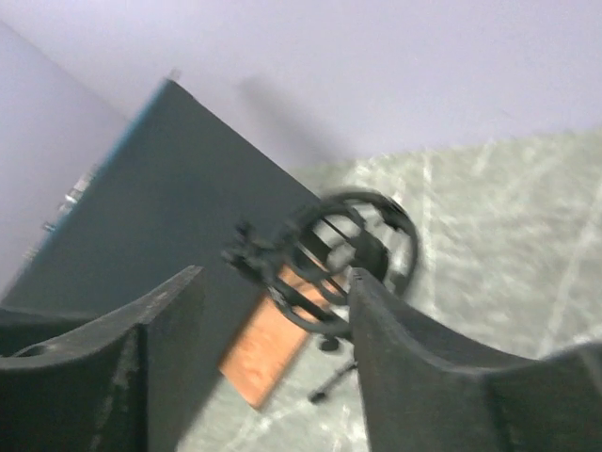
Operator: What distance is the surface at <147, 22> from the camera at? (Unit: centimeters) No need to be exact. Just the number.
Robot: 59
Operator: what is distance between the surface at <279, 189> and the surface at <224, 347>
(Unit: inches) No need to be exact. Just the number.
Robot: 10
